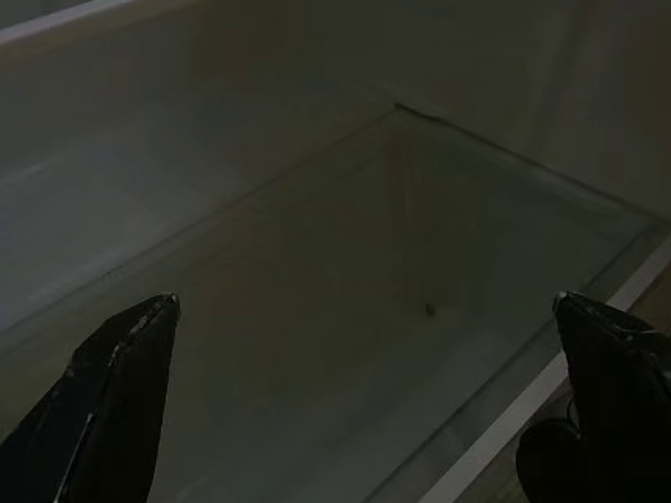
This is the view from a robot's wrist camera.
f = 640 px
<question>Which is closer to the camera if you compare the spot at (x=99, y=428) and the spot at (x=665, y=291)?
Options: the spot at (x=665, y=291) | the spot at (x=99, y=428)</question>
<answer>the spot at (x=99, y=428)</answer>
<question>How do the spot at (x=532, y=161) and the spot at (x=667, y=361) compare, which is closer to the camera?
Options: the spot at (x=667, y=361) | the spot at (x=532, y=161)</question>
<answer>the spot at (x=667, y=361)</answer>
<question>What's the camera's distance to the spot at (x=147, y=416)?
Options: 10.7 inches | 18.7 inches | 6.1 inches | 3.5 inches</question>
<answer>3.5 inches</answer>
<question>How far is the spot at (x=532, y=161) from the spot at (x=99, y=428)?
Options: 17.6 inches | 24.7 inches | 12.6 inches</question>
<answer>17.6 inches</answer>
